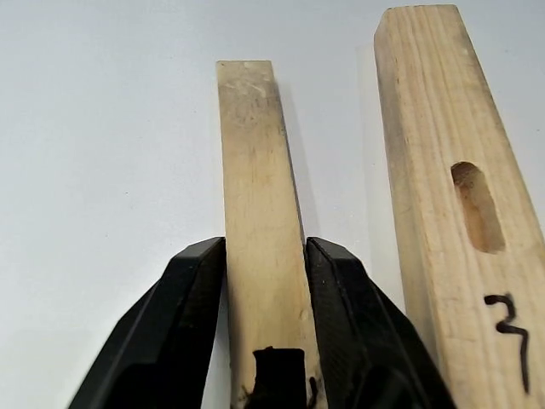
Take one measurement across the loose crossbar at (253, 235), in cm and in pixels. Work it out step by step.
True span ≈ 2.7 cm
Opposite edges: (226, 237), (303, 233)
Apparent span = sqrt((303 - 226)^2 + (237 - 233)^2) = 77 px
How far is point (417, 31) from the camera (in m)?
0.121
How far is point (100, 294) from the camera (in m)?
0.093
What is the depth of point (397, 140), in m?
0.107
